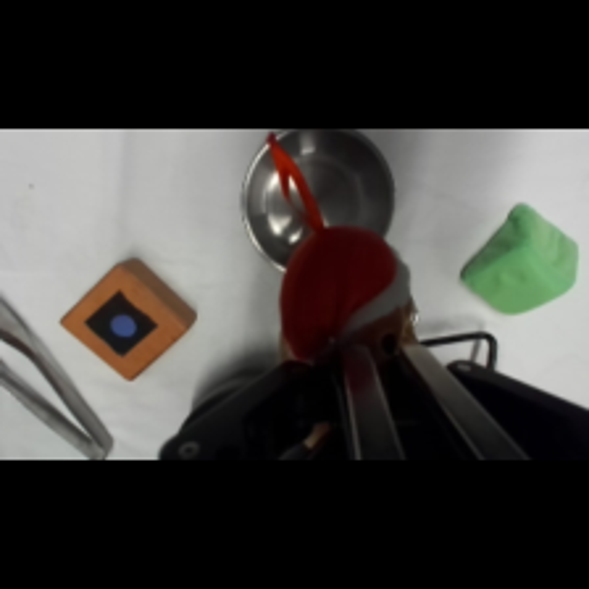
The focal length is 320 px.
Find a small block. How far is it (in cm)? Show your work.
Position in the image: (130, 316)
Opposite edges: (95, 354), (163, 285)
Size in pixels = √((163 − 95)² + (354 − 285)²) = 97 px
True size ≈ 9.4 cm
Depth = focal length × true size ÷ size in pixels = 320 × 9.4 ÷ 97 = 31.0 cm
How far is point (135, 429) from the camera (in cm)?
37.8
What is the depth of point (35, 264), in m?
0.325
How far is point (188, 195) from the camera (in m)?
0.315
